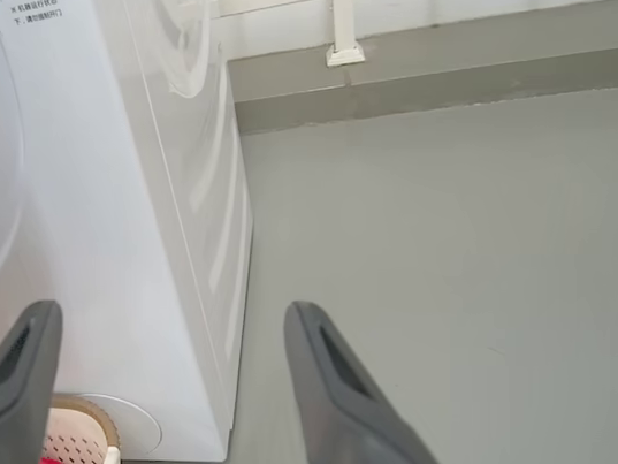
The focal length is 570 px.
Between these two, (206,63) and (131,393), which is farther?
(206,63)

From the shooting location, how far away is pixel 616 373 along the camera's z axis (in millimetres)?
635

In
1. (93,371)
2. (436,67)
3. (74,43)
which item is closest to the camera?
(74,43)

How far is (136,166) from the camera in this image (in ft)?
1.124

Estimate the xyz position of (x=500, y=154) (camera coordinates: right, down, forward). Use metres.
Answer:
(0.288, -0.118, 1.011)

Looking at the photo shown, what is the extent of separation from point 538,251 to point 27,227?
2.095ft

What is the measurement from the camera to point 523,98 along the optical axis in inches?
45.58

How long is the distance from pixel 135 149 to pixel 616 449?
0.497m

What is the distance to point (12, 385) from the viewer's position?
0.245 ft

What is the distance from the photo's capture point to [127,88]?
0.330 m

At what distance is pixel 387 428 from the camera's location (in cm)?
8.1

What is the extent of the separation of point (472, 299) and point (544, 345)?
94 millimetres

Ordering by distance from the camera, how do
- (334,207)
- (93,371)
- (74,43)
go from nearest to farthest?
(74,43) < (93,371) < (334,207)

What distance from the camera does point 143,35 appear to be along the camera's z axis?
0.364 m

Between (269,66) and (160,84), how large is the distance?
903 mm

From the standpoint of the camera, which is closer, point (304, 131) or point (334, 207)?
point (334, 207)

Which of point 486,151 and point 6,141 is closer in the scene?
point 6,141

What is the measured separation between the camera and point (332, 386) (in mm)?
90

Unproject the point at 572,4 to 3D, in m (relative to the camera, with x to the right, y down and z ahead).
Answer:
(0.503, -0.448, 1.317)

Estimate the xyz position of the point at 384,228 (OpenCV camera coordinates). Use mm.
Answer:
(102, -4, 873)

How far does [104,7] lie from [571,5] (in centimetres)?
123.1

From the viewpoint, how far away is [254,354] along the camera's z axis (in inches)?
26.64

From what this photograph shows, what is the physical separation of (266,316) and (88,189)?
1.362 ft
